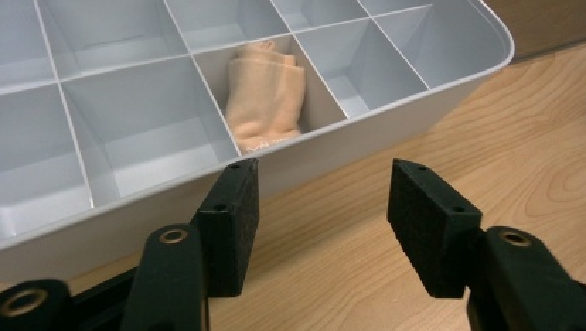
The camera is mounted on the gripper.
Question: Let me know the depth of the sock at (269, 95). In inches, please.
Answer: 6.8 inches.

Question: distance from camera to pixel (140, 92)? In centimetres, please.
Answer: Estimated at 16.8 centimetres.

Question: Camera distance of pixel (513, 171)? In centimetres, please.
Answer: Somewhere near 24.3 centimetres.

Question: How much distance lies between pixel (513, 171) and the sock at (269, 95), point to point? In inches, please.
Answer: Just about 8.2 inches.

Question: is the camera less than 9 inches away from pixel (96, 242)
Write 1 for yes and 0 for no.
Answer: 1

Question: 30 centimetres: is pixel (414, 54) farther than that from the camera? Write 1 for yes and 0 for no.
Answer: 0

